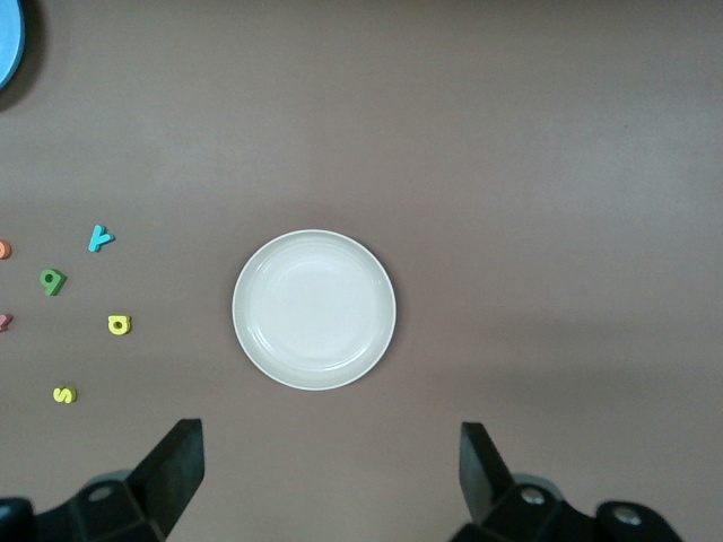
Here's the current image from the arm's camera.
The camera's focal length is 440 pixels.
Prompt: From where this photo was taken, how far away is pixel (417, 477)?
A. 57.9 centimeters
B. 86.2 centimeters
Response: A.

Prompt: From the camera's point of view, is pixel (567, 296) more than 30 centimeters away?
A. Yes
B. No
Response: A.

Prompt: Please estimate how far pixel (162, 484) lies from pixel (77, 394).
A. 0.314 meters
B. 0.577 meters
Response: B.

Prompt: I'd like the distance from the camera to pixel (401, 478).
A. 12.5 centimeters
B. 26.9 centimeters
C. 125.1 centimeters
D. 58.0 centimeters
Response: D.

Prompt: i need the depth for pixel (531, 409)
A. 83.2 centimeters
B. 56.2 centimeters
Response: B.

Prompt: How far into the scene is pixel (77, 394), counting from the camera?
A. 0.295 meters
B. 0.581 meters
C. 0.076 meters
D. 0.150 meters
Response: B.

